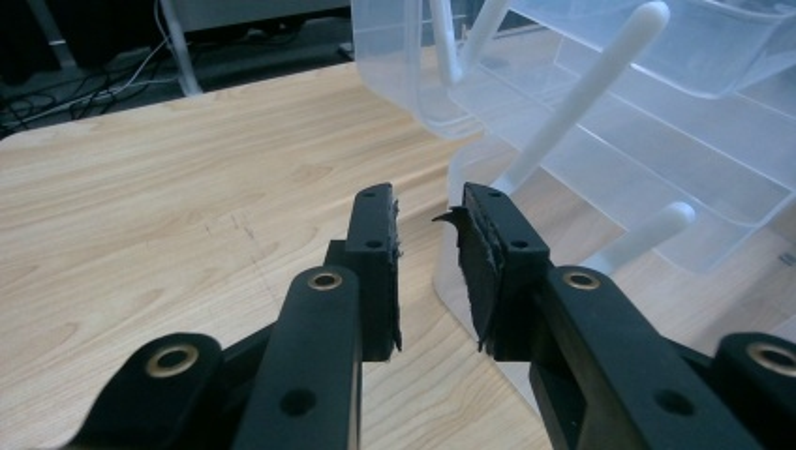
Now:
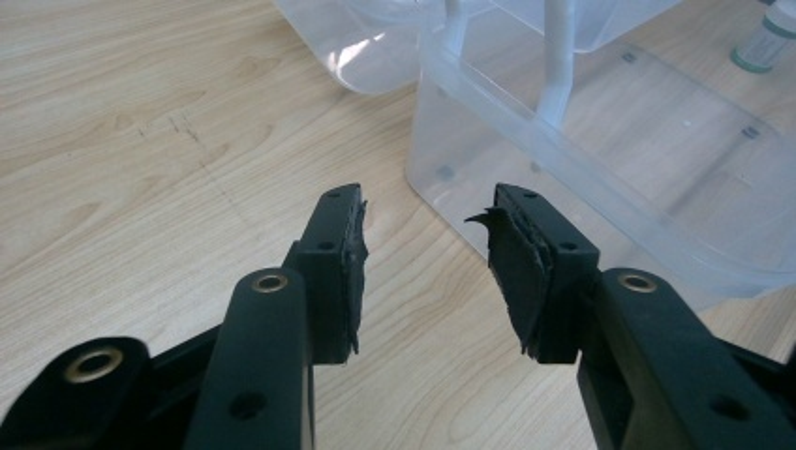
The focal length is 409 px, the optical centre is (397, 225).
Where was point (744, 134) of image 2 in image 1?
[781, 260]
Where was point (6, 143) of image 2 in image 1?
[102, 231]
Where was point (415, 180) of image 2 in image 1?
[441, 289]
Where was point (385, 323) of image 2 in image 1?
[401, 430]
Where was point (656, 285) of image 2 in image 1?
on the gripper
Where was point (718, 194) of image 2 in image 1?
[751, 322]
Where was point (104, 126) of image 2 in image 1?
[178, 220]
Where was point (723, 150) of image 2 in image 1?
[757, 276]
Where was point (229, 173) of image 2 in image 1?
[276, 269]
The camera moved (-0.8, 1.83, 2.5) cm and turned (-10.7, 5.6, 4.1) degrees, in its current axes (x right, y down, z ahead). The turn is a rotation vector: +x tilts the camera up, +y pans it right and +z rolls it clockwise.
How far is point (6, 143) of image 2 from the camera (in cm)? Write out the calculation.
Same point in image 1: (102, 231)
Lens distortion: small
Without the rotation = (102, 231) rotated by (10.7, -5.6, -4.1) degrees = (31, 176)
Parallax in y = 176 - 143 = 33 px
Pixels from centre = 176 - 225 = -49 px
Depth = (focal length · move down - pixels from centre · move ahead) / parallax = (409 · 1.83 - (-49) · 2.5) / 33 = (748.47 - (-122.5)) / 33 = 870.97 / 33 = 26.4 cm
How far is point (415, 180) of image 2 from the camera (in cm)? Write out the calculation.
Same point in image 1: (441, 289)
Lens distortion: small
Without the rotation = (441, 289) rotated by (10.7, -5.6, -4.1) degrees = (402, 210)
Parallax in y = 210 - 180 = 30 px
Pixels from centre = 210 - 225 = -15 px
Depth = (focal length · move down - pixels from centre · move ahead) / parallax = (409 · 1.83 - (-15) · 2.5) / 30 = (748.47 - (-37.5)) / 30 = 785.97 / 30 = 26.2 cm
